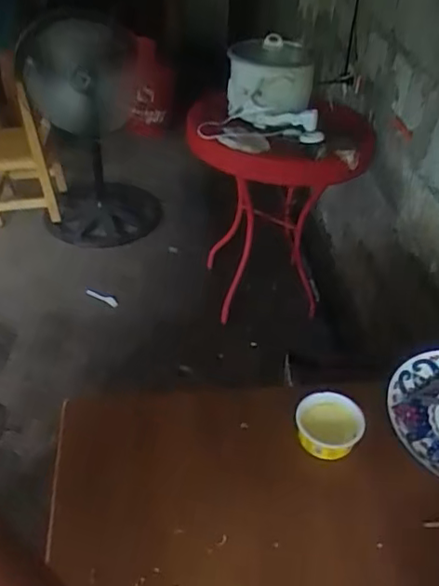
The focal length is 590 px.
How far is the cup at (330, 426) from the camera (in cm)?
85.5
